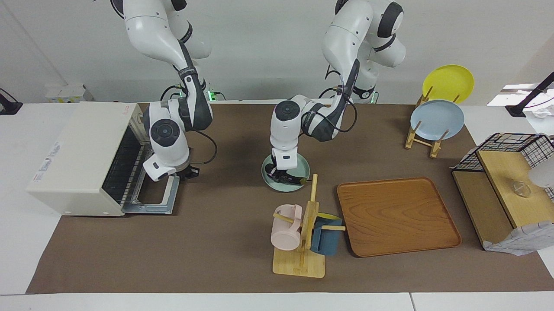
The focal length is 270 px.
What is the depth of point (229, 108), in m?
1.227
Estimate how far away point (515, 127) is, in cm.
120.7
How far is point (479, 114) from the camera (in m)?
1.243
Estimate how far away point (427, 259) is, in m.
0.847
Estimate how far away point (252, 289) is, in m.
0.787
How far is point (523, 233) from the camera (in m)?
0.740
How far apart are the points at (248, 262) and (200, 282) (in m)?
0.153
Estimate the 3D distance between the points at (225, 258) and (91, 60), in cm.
162.6
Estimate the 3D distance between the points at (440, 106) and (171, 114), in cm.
97.0
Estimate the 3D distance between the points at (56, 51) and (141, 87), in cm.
49.8
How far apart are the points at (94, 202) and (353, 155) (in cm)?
91.4
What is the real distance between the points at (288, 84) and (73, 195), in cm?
149.6
